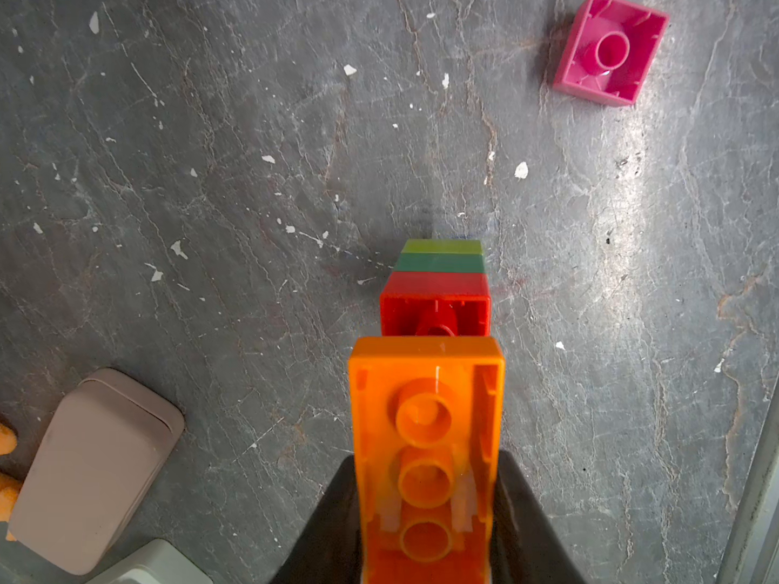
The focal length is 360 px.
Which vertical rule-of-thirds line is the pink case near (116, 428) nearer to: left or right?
left
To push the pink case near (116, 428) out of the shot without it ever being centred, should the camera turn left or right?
right
